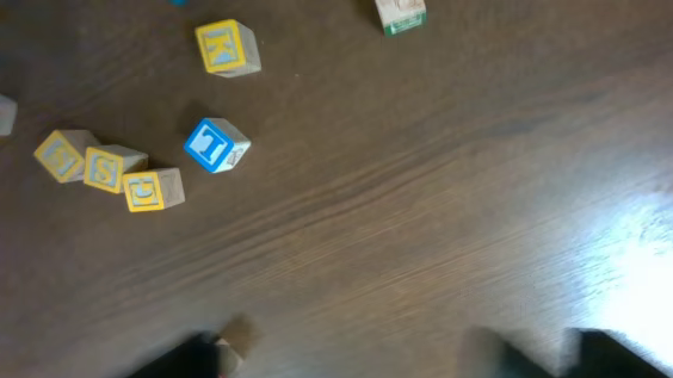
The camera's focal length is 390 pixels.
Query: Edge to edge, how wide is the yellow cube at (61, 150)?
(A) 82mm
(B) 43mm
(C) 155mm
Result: B
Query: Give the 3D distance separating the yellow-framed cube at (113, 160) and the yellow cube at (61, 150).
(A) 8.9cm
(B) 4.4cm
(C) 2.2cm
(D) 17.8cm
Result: B
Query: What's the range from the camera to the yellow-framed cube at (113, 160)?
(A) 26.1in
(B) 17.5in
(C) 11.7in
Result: C
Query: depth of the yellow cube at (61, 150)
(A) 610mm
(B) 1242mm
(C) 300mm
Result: C
